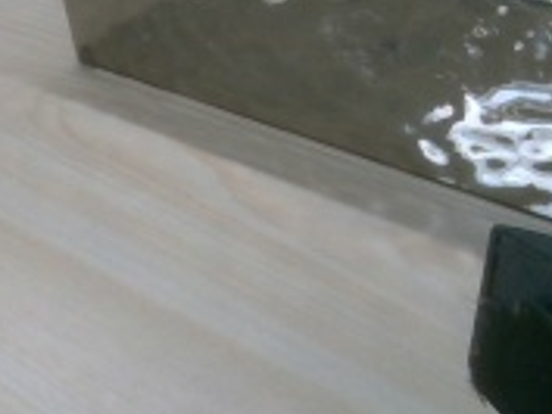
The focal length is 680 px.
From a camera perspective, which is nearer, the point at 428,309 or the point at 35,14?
the point at 428,309

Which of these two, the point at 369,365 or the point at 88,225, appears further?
the point at 88,225

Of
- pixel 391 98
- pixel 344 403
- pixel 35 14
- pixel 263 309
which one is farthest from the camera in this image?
pixel 35 14

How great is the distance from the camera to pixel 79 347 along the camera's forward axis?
206 millimetres

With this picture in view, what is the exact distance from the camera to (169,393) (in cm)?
19.6

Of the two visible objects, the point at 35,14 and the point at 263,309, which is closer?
the point at 263,309

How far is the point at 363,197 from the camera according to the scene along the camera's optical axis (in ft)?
0.83

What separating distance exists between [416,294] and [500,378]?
12.6 centimetres

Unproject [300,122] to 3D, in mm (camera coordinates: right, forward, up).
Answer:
(8, 268, 32)

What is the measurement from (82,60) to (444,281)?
0.19 metres

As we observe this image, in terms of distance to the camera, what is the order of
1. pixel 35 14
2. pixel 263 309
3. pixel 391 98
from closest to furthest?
pixel 263 309 → pixel 391 98 → pixel 35 14

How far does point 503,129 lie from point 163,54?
0.13 metres

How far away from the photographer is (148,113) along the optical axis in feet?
0.95

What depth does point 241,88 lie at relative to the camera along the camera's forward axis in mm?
272

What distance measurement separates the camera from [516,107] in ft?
0.72

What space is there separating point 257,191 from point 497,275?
0.530 feet

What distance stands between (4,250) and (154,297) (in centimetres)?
6.1

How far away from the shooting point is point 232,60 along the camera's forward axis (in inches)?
10.40

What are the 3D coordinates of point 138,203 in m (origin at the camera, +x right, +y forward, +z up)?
(-0.052, 0.252, 0.001)

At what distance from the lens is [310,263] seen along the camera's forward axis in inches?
9.16

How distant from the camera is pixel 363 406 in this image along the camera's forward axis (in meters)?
0.20

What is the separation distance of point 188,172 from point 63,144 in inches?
2.26

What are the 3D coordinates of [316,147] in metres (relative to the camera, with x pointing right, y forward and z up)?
(0.015, 0.274, 0.023)
